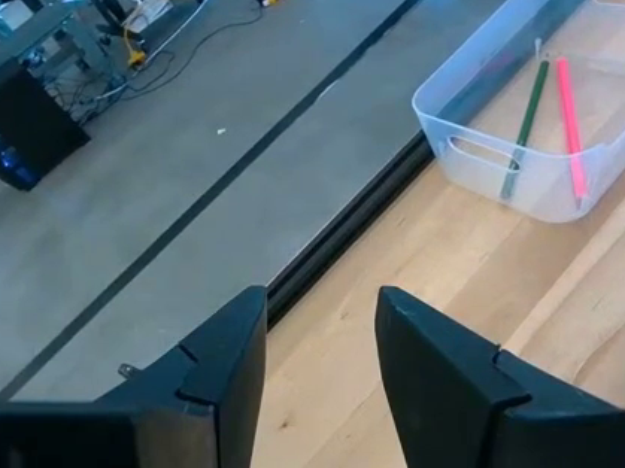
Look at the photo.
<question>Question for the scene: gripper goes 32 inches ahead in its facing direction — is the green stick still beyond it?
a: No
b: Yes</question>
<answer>a: No</answer>
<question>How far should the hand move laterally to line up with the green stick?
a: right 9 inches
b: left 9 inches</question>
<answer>a: right 9 inches</answer>
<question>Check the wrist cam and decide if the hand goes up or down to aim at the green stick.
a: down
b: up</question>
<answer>b: up</answer>
